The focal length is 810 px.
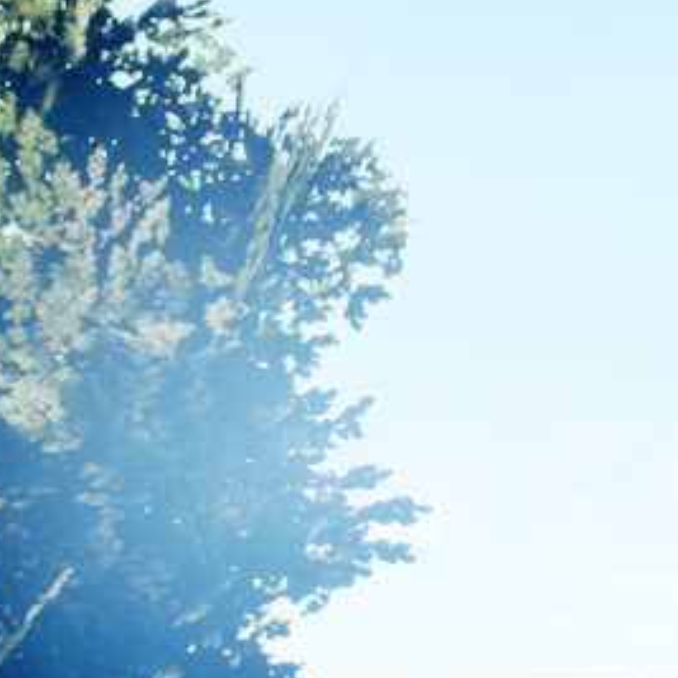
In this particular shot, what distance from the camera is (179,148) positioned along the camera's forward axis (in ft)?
16.7

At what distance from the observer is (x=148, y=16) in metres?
4.80

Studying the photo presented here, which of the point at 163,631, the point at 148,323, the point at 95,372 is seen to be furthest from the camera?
the point at 148,323

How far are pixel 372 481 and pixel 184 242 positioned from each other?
1683 millimetres

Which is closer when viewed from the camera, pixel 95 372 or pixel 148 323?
pixel 95 372

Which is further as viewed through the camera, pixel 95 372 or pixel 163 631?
pixel 95 372

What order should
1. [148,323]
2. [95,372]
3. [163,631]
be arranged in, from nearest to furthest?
1. [163,631]
2. [95,372]
3. [148,323]

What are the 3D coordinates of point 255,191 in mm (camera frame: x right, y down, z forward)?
(-397, -696, 4263)

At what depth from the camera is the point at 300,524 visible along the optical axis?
3.33 meters

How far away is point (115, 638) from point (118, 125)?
2908mm

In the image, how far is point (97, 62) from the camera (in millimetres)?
5261

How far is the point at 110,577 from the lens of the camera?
370 cm

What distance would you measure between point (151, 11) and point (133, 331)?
2.09 meters

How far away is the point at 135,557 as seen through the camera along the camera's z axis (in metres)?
2.98

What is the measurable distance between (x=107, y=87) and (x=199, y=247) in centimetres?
109

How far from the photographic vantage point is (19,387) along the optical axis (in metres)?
3.51

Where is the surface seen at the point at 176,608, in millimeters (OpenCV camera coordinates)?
(-629, 1065, 3118)

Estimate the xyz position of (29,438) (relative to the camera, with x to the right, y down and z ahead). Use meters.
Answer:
(-1.26, 0.43, 3.45)

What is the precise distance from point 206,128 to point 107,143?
55 cm

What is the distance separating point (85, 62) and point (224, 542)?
3.37m

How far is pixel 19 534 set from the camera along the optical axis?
3.43 metres

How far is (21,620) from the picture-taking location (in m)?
3.07
